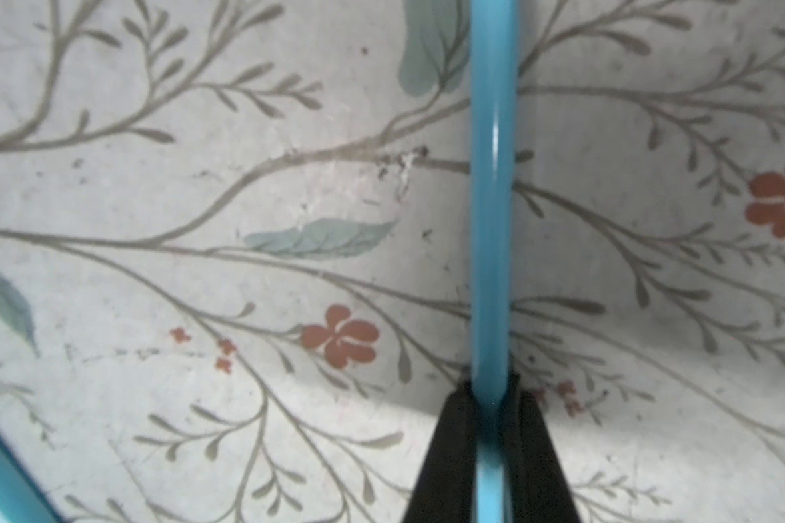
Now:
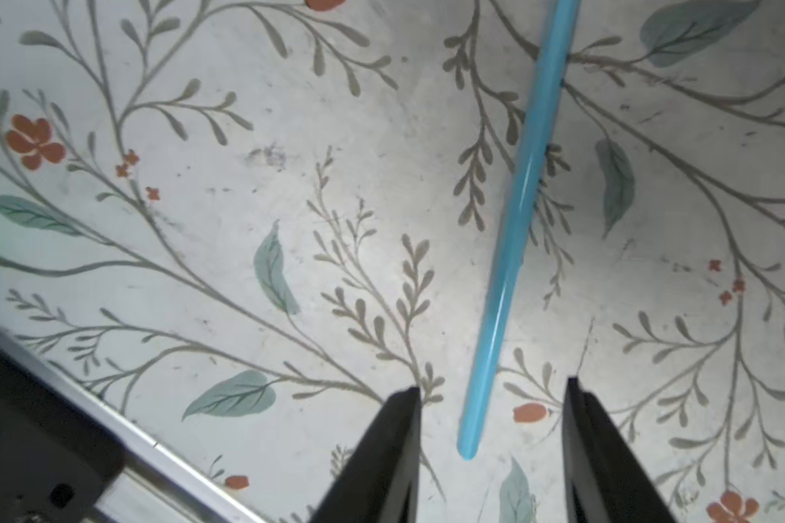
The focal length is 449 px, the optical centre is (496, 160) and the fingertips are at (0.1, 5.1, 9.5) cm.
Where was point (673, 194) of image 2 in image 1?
[59, 277]
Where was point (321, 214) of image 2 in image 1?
out of view
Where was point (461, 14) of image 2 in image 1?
out of view
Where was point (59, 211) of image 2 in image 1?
out of view
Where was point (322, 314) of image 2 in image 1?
out of view
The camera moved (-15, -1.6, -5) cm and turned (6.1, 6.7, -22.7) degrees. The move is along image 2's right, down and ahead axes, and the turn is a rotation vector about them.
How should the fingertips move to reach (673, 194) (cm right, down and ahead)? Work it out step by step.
Same point in image 1: (59, 277)
Lens distortion: small
Corrected for the turn = (59, 277) rotated by (-6.1, -6.7, 22.7) degrees = (-88, 129)
Shift in x = -88 - 673 = -761 px
Pixels from centre = -88 - 496 = -584 px
Depth = (focal length · move right - pixels from centre · move ahead) / shift = (449 · (-15) - (-584) · (-5)) / (-761) = (-6735 - 2920) / (-761) = -9655 / (-761) = 12.7 cm
Right of the camera = (x - centre x) · depth / focal length = (673 - 496) · 12.7 / 449 = 5.0 cm
Down from the camera = (y - centre y) · depth / focal length = (194 - 160) · 12.7 / 449 = 1.0 cm
Offset = (right, down, depth) - fingertips = (5.0, 1.0, 12.7) - (0.1, 5.1, 9.5) = (4.9, -4.1, 3.2) cm
Would the fingertips close on that exact spot? no
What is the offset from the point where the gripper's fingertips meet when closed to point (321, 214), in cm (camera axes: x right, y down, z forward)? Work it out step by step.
Same point in image 1: out of view, so can't triangulate
Depth ≈ 13.2 cm
Right of the camera = (x - centre x) · depth / focal length = (321 - 496) · 13.2 / 449 = -5.1 cm
Down from the camera = (y - centre y) · depth / focal length = (214 - 160) · 13.2 / 449 = 1.6 cm
Offset = (right, down, depth) - fingertips = (-5.1, 1.6, 13.2) - (0.1, 5.1, 9.5) = (-5.2, -3.5, 3.7) cm
Would the fingertips close on that exact spot? no
